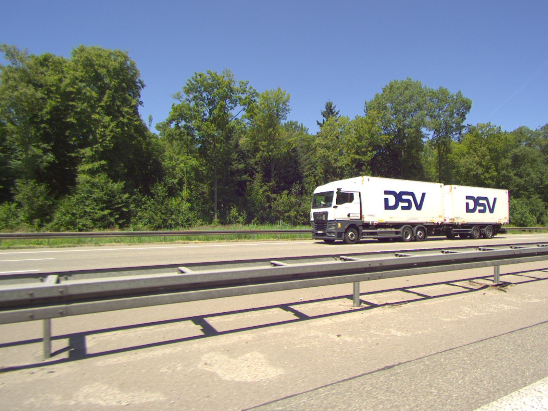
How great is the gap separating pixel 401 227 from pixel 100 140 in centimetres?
2987

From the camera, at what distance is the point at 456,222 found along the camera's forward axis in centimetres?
2575

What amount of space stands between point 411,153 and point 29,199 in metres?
56.9

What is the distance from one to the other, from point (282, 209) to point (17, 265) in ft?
120

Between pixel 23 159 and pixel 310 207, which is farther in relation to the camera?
pixel 310 207

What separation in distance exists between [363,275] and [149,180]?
149 feet

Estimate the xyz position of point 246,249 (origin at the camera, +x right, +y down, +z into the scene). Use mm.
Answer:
(-1145, 1783, 14239)

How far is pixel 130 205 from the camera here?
36.2 meters

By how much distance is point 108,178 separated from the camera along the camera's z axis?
3661cm

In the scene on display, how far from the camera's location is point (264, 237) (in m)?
23.8

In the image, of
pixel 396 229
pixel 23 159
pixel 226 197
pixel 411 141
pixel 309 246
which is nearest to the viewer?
pixel 309 246

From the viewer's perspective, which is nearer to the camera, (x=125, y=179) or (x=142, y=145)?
(x=125, y=179)

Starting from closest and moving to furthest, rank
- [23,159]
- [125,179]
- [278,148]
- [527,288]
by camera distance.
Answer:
[527,288] → [23,159] → [125,179] → [278,148]

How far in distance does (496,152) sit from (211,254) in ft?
261

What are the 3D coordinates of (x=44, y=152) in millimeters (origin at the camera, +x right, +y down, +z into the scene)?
(-25299, -5616, 38638)

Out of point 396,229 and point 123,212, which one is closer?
point 396,229

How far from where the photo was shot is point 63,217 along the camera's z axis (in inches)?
1318

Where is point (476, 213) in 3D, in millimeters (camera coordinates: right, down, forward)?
(16156, 592, 26046)

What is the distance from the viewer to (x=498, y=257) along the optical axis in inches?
259

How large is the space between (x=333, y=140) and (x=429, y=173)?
78.3 feet

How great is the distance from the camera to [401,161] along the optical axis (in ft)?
204

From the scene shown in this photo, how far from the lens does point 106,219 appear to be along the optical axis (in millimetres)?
34495

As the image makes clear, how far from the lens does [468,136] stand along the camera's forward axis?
7091 cm
